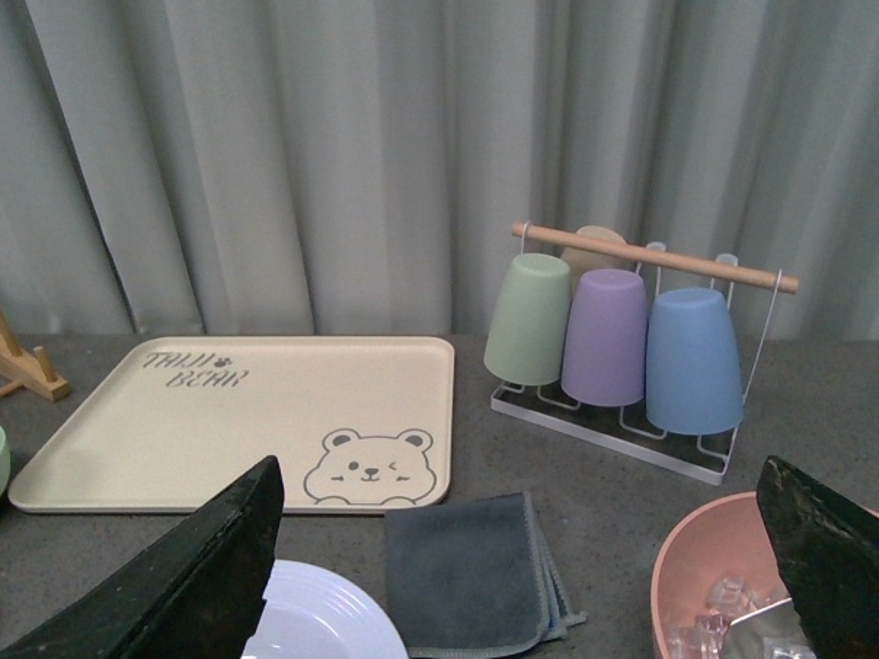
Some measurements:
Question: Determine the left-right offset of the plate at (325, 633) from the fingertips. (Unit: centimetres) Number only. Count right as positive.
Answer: -9.5

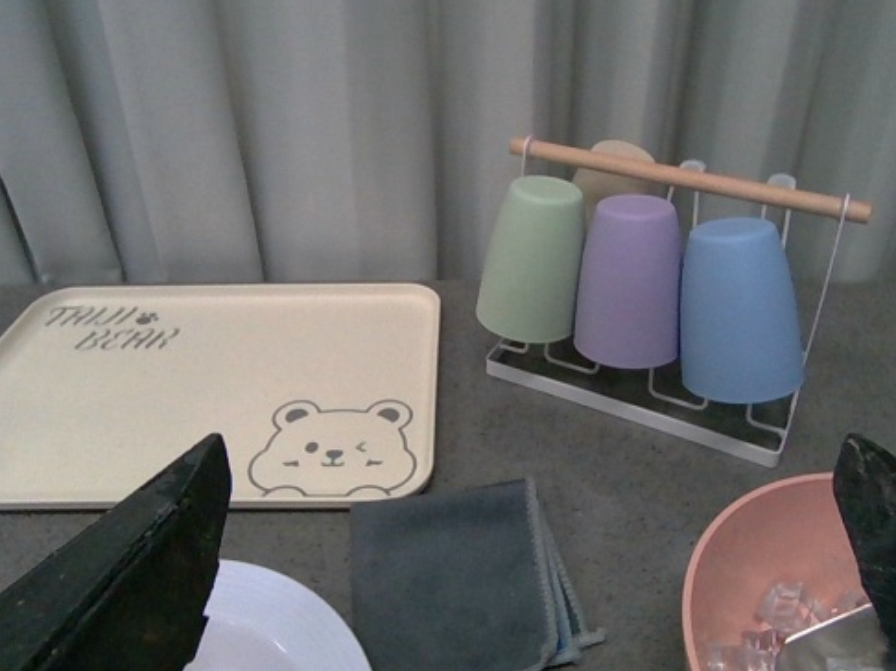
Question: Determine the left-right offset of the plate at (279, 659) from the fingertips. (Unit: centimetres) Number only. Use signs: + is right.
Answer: -9.8

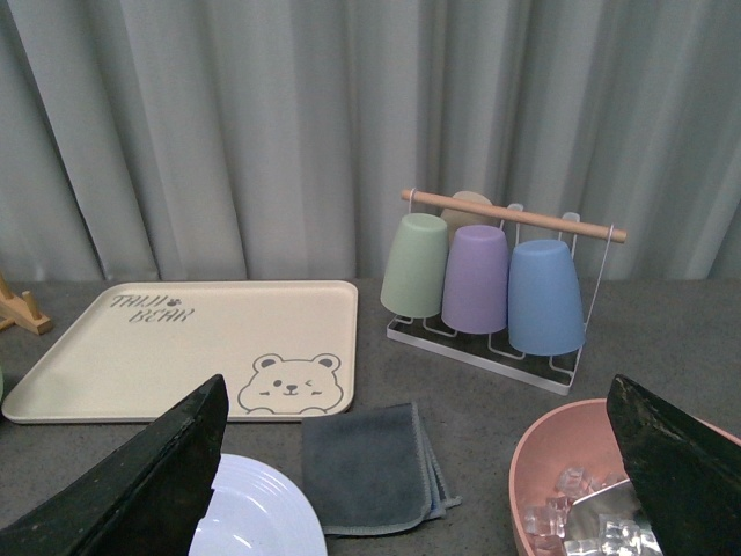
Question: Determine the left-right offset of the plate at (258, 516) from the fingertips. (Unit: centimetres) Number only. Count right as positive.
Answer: -9.9

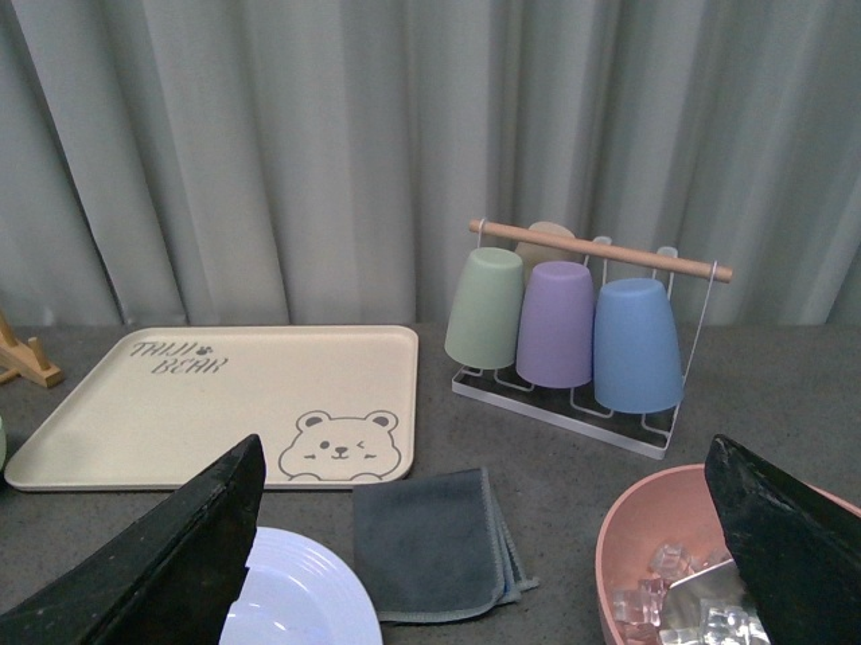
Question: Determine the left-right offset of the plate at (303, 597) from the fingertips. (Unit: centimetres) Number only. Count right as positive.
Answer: -9.7

